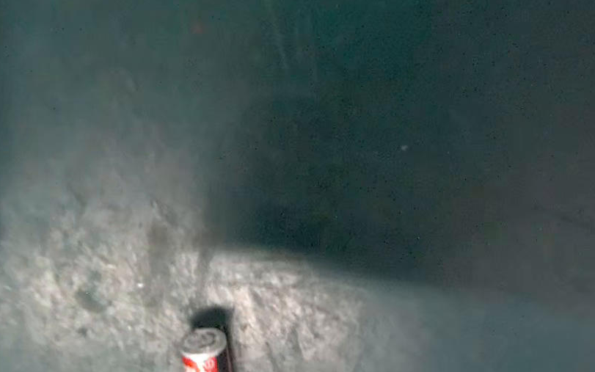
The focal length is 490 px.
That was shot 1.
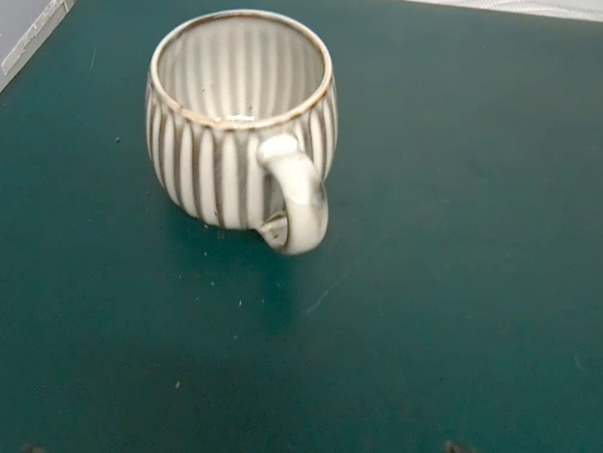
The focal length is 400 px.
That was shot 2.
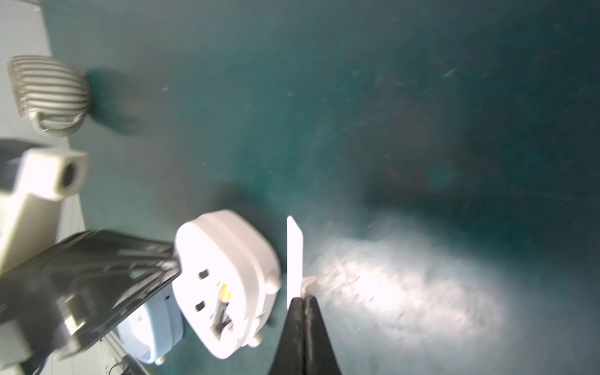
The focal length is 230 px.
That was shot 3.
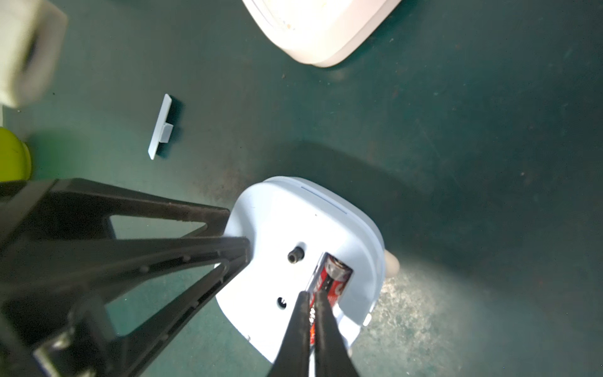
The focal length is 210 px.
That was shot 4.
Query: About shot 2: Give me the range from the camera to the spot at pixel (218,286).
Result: It's about 20.0 cm away.
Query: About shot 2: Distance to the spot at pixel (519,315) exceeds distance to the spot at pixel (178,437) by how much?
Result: The spot at pixel (519,315) is 5.4 cm farther back.
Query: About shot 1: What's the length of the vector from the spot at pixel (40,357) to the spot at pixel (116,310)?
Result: That's roughly 3.2 cm.
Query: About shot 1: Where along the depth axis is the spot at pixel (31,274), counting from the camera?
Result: I'd estimate 13.8 cm.
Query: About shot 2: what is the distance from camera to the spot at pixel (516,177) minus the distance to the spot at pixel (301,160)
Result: Roughly 10.5 cm farther from the camera.
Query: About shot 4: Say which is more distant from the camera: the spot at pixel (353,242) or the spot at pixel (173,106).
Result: The spot at pixel (173,106) is the more distant one.
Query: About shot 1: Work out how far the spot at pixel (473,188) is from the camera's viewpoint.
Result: It's about 13.9 cm away.
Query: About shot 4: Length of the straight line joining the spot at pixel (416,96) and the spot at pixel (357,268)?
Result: Approximately 9.2 cm.
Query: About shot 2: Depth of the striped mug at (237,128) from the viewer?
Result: The camera is 16.5 cm from the striped mug at (237,128).
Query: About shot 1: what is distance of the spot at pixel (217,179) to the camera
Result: It's 13.4 cm away.
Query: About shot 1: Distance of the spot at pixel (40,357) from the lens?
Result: About 14.5 cm from the camera.
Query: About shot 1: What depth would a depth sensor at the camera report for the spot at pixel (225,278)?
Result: I'd estimate 14.0 cm.
